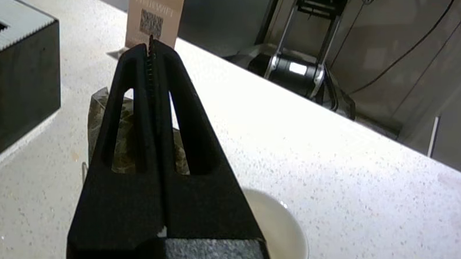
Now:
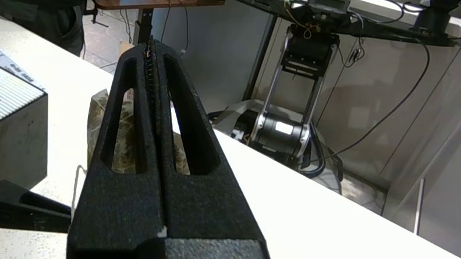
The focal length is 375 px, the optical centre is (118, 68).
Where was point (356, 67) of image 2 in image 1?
[376, 5]
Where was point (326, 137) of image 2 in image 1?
[339, 79]
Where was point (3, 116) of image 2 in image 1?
[14, 42]
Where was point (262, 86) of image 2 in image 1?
[276, 29]
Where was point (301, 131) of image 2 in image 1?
[315, 71]
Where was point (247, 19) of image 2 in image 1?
out of view
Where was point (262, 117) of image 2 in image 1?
[275, 58]
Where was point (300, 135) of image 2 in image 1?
[314, 75]
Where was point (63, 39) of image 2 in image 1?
out of view
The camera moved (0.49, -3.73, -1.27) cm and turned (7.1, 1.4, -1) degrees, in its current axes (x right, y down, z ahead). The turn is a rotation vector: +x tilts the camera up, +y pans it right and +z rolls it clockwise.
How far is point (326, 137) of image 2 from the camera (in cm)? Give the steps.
Same point in image 1: (339, 79)
Lens distortion: small
With the camera's turn undone = (339, 79) rotated by (-7.1, -1.4, 1) degrees = (329, 129)
Parallax in y = 129 - 137 = -8 px, too small to triangulate
Depth ≈ 164.3 cm
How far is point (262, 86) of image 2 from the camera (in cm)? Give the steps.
Same point in image 1: (276, 29)
Lens distortion: small
With the camera's turn undone = (276, 29) rotated by (-7.1, -1.4, 1) degrees = (265, 78)
Parallax in y = 78 - 86 = -8 px, too small to triangulate
Depth ≈ 169.3 cm
